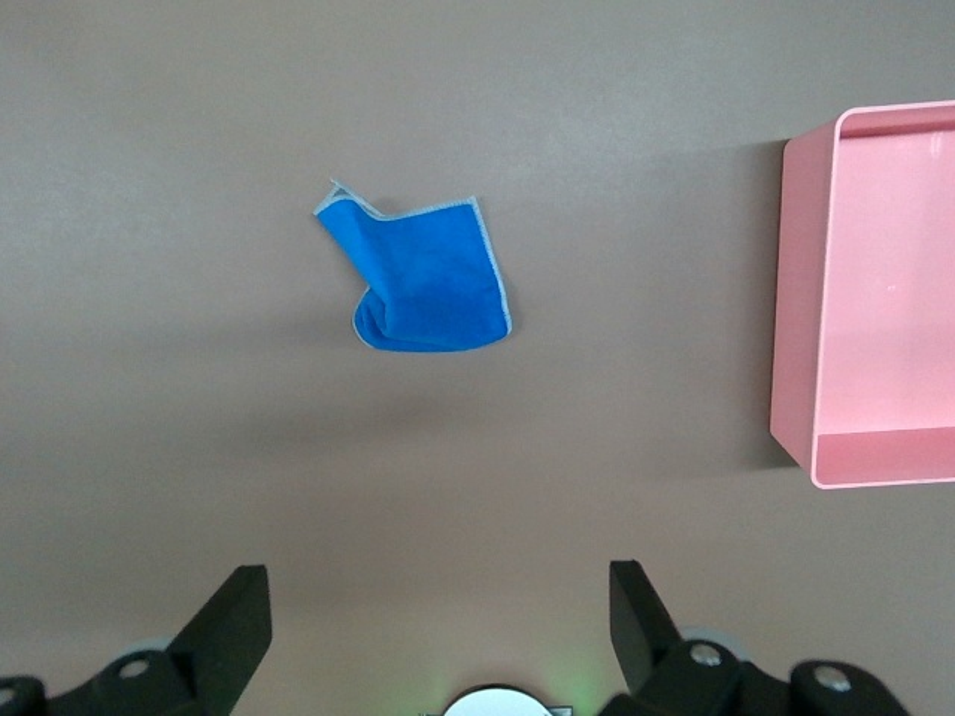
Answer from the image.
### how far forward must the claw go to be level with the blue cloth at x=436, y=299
~16in.

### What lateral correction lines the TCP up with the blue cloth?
1in left.

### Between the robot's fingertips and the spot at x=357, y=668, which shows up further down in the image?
The spot at x=357, y=668.

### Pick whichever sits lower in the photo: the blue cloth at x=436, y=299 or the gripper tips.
The gripper tips.

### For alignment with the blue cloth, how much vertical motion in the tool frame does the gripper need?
3in up.

